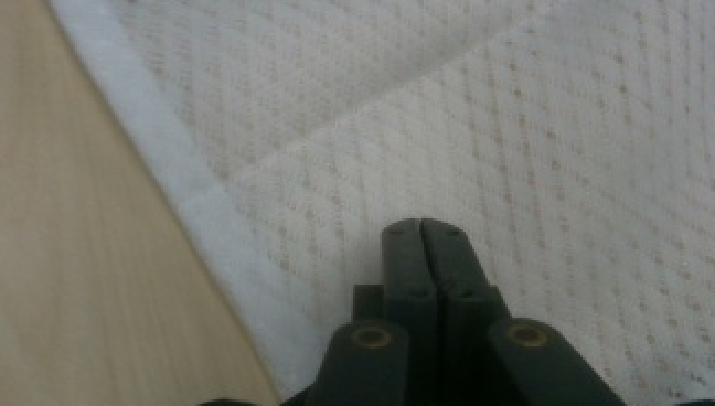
Calculate the distance from point (80,365) to point (292,115). Report lengths in millimeters.
Answer:
About 74 mm
Is point (468,3) or is point (521,168) the farther one from the camera?
Answer:
Point (468,3)
Between point (521,168) and point (619,310), what's the distance? Report lengths in millimeters.
Answer:
About 41 mm
How far apart are point (270,208) and point (442,385) in real space, point to point? Report lengths in millimeters.
Answer:
About 49 mm
Report the depth value at point (270,208). Report lengths in millimeters.
Answer:
About 100 mm
How far does the camera sit from point (442,385)? Report lengths in millimeters.
Answer:
About 75 mm
How far does the camera sit from point (619,310)? Report lengths in millimeters.
Answer:
About 111 mm
